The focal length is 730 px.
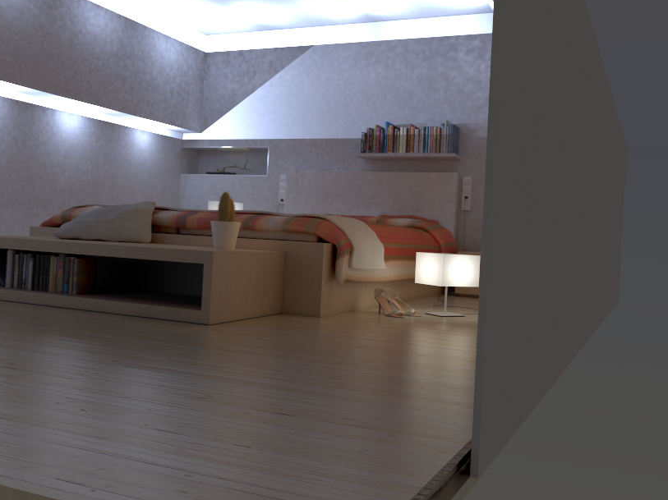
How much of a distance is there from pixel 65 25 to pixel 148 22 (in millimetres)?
1045

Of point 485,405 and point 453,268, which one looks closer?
point 485,405

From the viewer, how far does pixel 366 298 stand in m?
4.08

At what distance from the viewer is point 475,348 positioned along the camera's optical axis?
2.77m

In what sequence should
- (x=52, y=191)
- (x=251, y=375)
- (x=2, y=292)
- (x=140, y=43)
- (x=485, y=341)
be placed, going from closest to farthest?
(x=485, y=341) → (x=251, y=375) → (x=2, y=292) → (x=52, y=191) → (x=140, y=43)

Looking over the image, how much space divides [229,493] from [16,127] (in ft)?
16.9

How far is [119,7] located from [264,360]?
4.89 m

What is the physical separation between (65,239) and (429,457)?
2.89 m

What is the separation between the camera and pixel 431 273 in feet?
12.7

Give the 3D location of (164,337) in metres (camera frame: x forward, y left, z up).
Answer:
(2.63, 0.61, -0.31)

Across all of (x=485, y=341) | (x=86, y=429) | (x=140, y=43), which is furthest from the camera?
(x=140, y=43)

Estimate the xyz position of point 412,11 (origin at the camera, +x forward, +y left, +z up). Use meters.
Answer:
(6.29, -0.68, 2.07)

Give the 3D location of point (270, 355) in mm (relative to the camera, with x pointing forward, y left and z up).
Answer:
(2369, 205, -340)

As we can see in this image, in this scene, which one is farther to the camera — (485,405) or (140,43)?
(140,43)

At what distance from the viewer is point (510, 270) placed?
1.43 metres

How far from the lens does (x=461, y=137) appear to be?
20.7ft

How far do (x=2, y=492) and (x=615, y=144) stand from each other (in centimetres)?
418

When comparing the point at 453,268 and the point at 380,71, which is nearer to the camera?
the point at 453,268

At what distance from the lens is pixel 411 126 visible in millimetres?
6319

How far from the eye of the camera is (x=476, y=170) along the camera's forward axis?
6263 mm

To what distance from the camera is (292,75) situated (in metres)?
6.98

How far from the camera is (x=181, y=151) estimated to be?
7478 millimetres

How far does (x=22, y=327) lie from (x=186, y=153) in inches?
199
